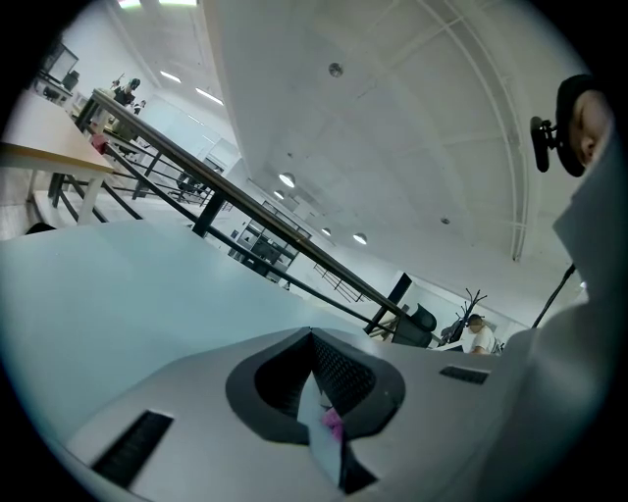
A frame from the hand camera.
Query: For this image, is the point at column 395, row 169 less than 500 centimeters away from the camera?
Options: No | Yes
Result: Yes
Query: From where this photo was taken, how far away is the point at column 438, row 150?
Options: 311 centimeters | 533 centimeters | 181 centimeters
Result: 181 centimeters
Query: Which is farther from the spot the photo was taken from, the point at column 215, row 334 or the point at column 440, row 230?
Options: the point at column 440, row 230 | the point at column 215, row 334
Result: the point at column 440, row 230
Query: Order the point at column 291, row 153 and the point at column 362, row 137 by distance to the camera: which is closest?
Options: the point at column 291, row 153 | the point at column 362, row 137
Result: the point at column 362, row 137
Query: How far away does the point at column 384, row 169 sit from the point where this was shot?
Options: 175 centimeters | 474 centimeters | 288 centimeters | 106 centimeters
Result: 288 centimeters
Query: Estimate the real-world distance between the point at column 384, row 169 and the point at column 438, row 150.
Options: 28 centimeters | 122 centimeters | 58 centimeters
Result: 122 centimeters
